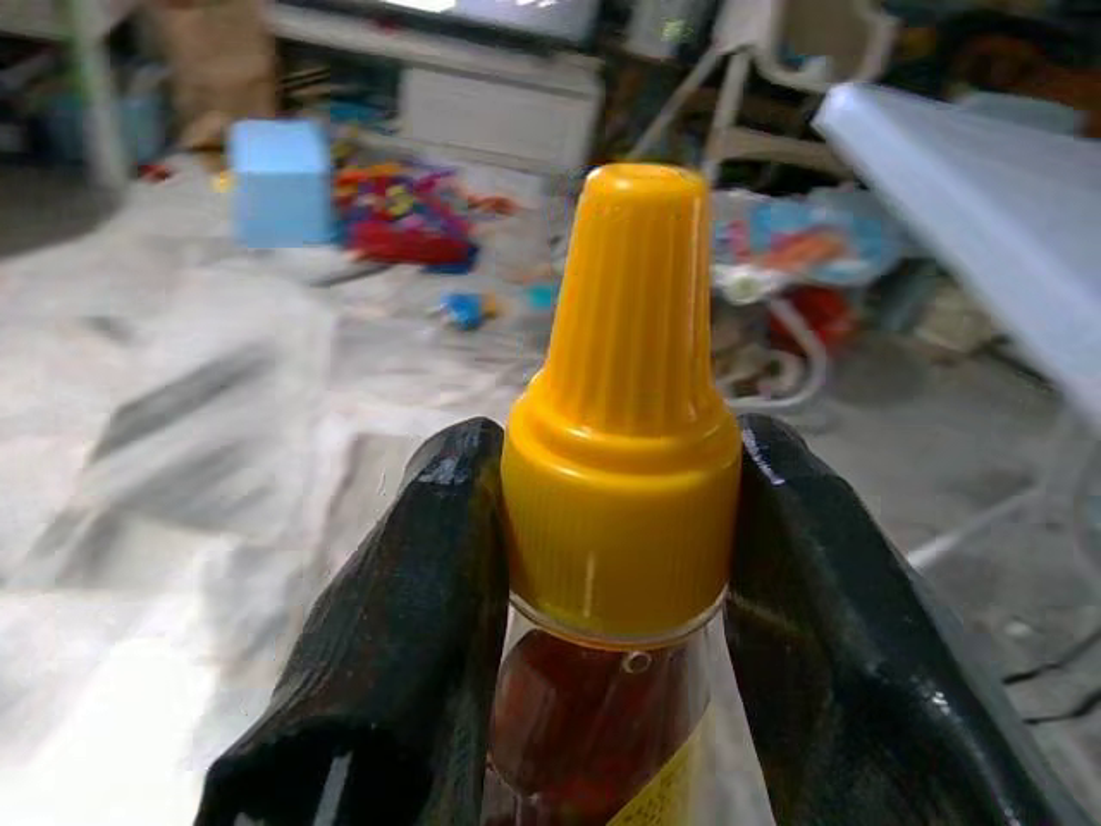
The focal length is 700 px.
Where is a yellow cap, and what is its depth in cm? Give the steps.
Location: (621, 460)
Opposite edges: (621, 164), (621, 644)
Span in the image = 644 - 164 = 480 px
Real span ≈ 5.2 cm
Depth = focal length · real span / span in the image = 700 · 5.2 / 480 = 7.6 cm
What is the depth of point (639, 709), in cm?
8.6
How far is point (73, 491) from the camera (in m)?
1.001
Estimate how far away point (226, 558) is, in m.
0.972
